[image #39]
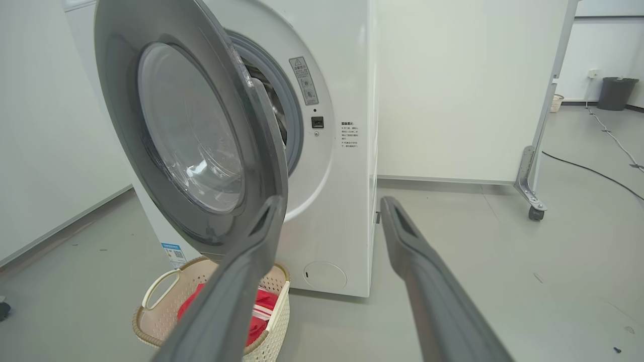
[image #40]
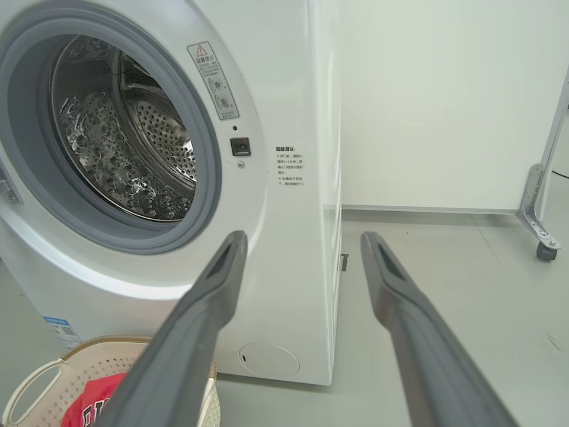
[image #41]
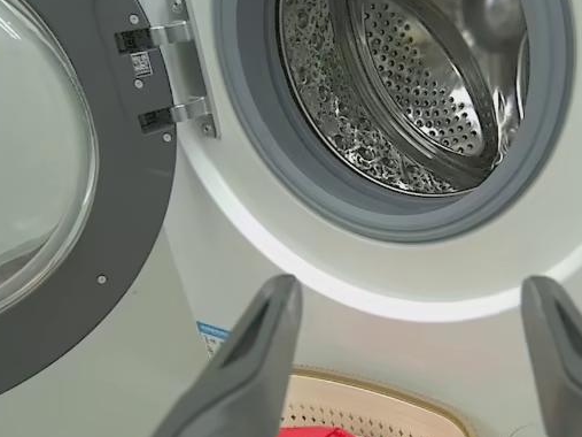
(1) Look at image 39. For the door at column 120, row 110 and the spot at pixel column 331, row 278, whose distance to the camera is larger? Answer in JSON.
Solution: {"answer": "spot at pixel column 331, row 278"}
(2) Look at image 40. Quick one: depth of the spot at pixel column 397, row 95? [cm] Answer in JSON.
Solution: {"answer_cm": 74}
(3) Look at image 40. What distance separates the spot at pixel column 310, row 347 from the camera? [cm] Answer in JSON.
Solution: {"answer_cm": 43}
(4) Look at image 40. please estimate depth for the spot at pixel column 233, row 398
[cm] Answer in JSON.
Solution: {"answer_cm": 50}
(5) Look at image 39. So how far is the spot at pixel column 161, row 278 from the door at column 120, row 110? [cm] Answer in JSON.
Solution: {"answer_cm": 33}
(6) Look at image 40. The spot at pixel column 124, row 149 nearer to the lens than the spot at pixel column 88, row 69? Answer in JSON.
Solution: {"answer": false}
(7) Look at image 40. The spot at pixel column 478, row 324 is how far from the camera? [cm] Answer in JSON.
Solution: {"answer_cm": 59}
